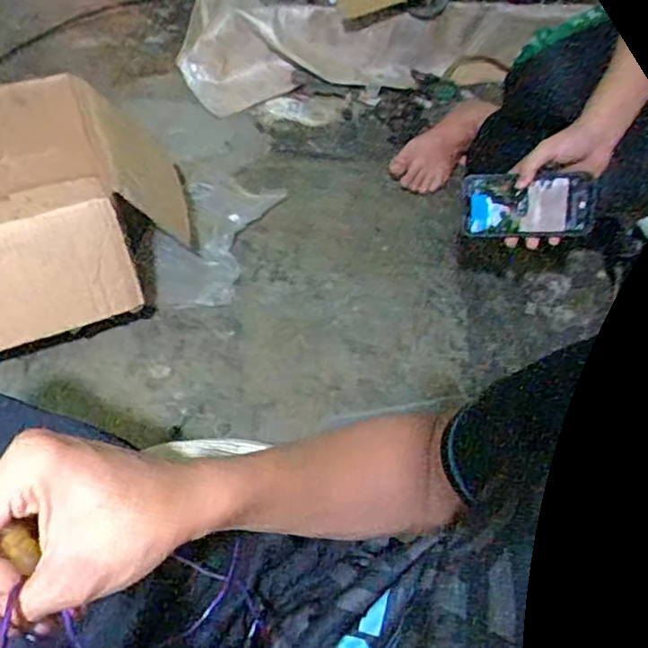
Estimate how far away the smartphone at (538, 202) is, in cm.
83.0
